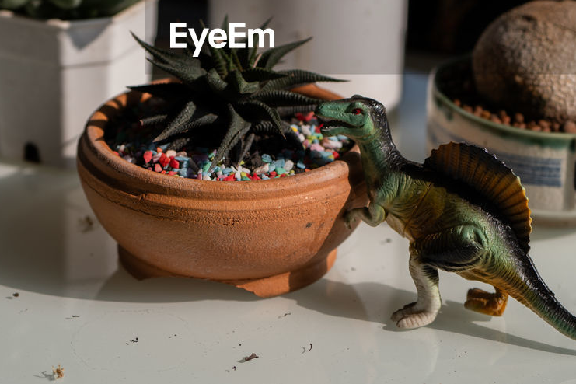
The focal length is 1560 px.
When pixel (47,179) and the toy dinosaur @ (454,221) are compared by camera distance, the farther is pixel (47,179).
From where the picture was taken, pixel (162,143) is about 61.9 centimetres away.
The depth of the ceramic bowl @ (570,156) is 64.4 centimetres.
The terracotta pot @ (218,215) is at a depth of 58.6 centimetres.
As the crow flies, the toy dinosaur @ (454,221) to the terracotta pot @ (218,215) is 8.8 centimetres.
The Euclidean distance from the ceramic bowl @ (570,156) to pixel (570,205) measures 2.3 centimetres.
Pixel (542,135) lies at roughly 64.3 centimetres from the camera.
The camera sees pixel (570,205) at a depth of 65.3 centimetres.
